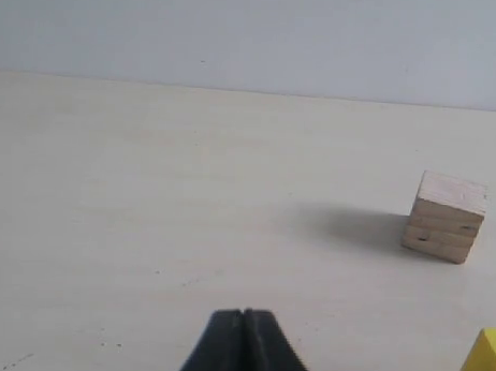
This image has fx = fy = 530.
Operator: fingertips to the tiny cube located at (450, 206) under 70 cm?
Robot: yep
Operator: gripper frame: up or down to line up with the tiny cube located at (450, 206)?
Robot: down
